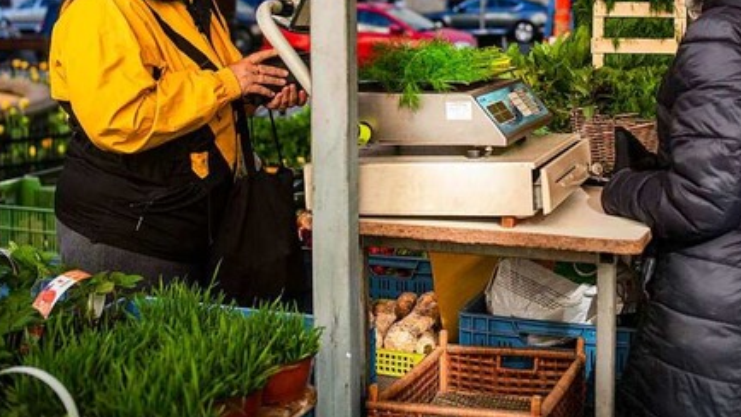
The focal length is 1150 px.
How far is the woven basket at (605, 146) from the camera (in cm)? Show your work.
Edge pixels: (571, 129), (656, 130)
Physical size: about 35.0 cm
Apparent size = sqrt((656 - 571)^2 + (130 - 129)^2) = 85 px
Distance from the camera = focal length * physical size / apparent size = 1150 * 35.0 / 85 = 473.5 cm
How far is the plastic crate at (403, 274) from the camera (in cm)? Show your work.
Edge pixels: (368, 277), (431, 277)
Physical size: about 24.0 cm
Apparent size = 431 - 368 = 63 px
Distance from the camera = focal length * physical size / apparent size = 1150 * 24.0 / 63 = 438.1 cm
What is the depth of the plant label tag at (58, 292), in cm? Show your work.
Edge pixels: (40, 316), (87, 272)
Physical size: about 14.8 cm
Apparent size = sqrt((87 - 40)^2 + (316 - 272)^2) = 64 px
Distance from the camera = focal length * physical size / apparent size = 1150 * 14.8 / 64 = 265.9 cm
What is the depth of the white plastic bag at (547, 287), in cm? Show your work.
Edge pixels: (486, 289), (595, 301)
Physical size: about 35.4 cm
Apparent size = sqrt((595 - 486)^2 + (301 - 289)^2) = 110 px
Distance from the camera = focal length * physical size / apparent size = 1150 * 35.4 / 110 = 370.1 cm
